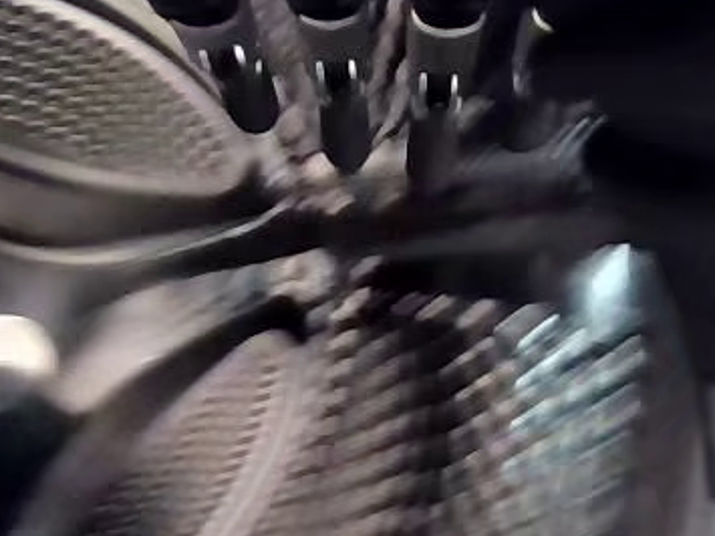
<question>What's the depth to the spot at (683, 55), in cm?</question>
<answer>4.8 centimeters</answer>
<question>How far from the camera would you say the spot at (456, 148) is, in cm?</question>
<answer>18.0 centimeters</answer>
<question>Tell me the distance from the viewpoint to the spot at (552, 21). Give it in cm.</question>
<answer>5.5 centimeters</answer>
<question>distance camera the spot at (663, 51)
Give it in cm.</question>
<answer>4.9 centimeters</answer>
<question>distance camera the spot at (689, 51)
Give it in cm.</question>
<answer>4.7 centimeters</answer>
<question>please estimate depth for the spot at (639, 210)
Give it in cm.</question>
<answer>6.0 centimeters</answer>
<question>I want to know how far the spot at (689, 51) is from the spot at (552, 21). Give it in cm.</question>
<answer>1.3 centimeters</answer>
